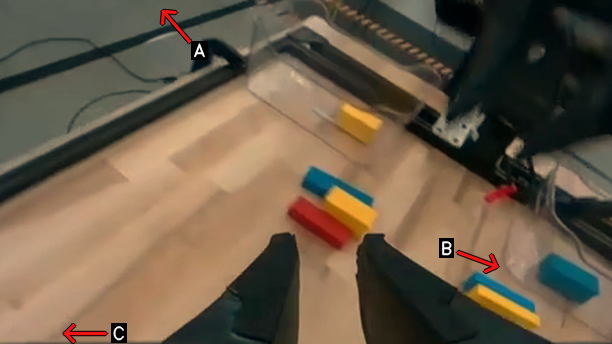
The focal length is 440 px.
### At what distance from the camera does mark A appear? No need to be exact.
93 in.

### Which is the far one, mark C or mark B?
Looks like mark B.

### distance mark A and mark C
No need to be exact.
Approximately 92 in.

